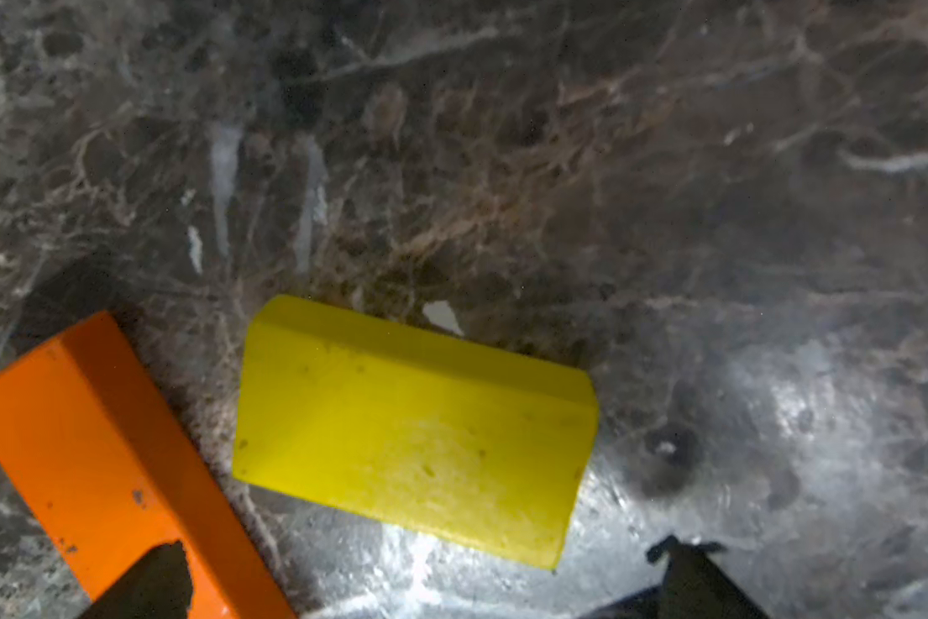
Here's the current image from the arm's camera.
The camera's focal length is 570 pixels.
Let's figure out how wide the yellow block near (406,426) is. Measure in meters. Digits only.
0.032
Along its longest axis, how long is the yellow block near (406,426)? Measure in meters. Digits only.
0.059
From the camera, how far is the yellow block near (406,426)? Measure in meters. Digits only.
0.096
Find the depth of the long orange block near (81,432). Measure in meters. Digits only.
0.107
